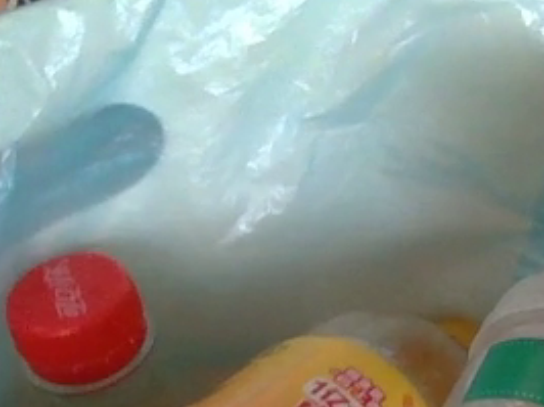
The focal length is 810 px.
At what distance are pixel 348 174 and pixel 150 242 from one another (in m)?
0.05

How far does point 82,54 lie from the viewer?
0.581ft

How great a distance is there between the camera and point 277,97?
198 millimetres

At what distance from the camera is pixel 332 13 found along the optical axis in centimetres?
18.8

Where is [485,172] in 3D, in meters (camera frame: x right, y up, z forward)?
(0.053, 0.008, 0.202)

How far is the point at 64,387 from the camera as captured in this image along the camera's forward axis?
0.19 m

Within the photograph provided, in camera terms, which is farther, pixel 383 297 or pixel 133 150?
pixel 383 297

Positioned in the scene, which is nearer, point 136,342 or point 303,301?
point 136,342

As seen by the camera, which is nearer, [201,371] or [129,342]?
[129,342]

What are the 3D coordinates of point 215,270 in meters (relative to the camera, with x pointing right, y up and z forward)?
(-0.015, -0.018, 0.218)

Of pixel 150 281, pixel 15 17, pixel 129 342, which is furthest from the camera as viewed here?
pixel 150 281

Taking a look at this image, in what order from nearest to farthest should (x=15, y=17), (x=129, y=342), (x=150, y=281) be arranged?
(x=15, y=17), (x=129, y=342), (x=150, y=281)

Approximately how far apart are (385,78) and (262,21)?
32mm

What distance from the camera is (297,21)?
18.8 centimetres

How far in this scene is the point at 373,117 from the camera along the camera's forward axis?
0.657 ft

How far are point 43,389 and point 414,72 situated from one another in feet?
0.38

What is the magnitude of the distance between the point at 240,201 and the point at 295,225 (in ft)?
0.05

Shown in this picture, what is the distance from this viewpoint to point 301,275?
0.727ft

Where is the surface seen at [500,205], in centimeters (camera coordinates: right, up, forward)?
(5.8, -0.1, 20.5)

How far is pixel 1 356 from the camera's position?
0.625 feet

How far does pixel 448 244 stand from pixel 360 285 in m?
0.03

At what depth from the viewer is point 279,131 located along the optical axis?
203mm
